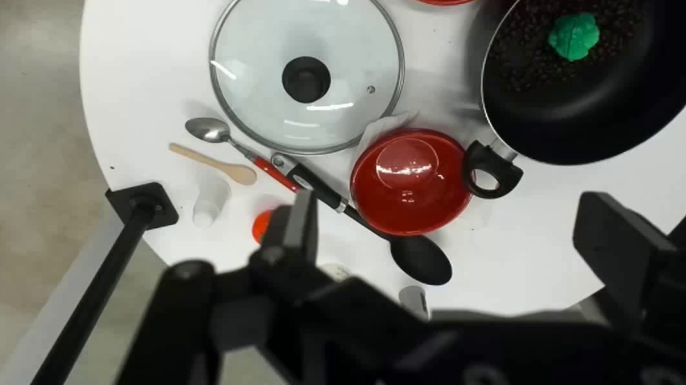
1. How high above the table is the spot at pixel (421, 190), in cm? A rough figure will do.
roughly 2 centimetres
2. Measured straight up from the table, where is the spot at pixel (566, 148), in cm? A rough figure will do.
roughly 6 centimetres
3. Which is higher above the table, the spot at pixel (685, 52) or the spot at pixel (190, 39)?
the spot at pixel (685, 52)
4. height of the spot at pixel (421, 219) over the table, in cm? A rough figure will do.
roughly 5 centimetres
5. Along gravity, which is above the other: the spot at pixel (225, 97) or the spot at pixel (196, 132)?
the spot at pixel (196, 132)
